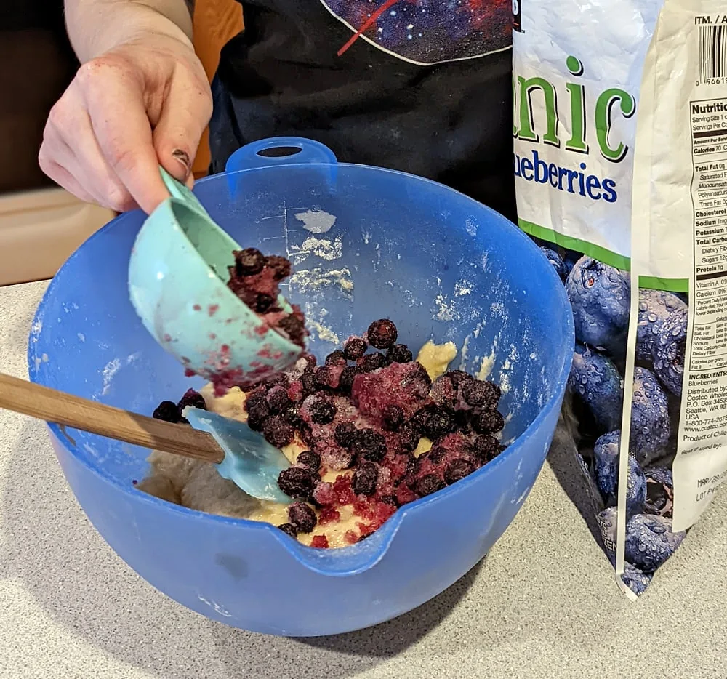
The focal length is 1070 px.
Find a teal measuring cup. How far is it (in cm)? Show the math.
Position in the image: (201, 296)
Edge pixels: (161, 169), (251, 383)
Span in pixels = √((251 − 161)² + (383 − 169)²) = 232 px
Real span ≈ 9.4 cm
Depth = focal length × real span / span in pixels = 1070 × 9.4 / 232 = 43.4 cm
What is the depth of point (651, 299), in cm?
50.7
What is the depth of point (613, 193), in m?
0.50
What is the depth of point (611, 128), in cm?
49.5
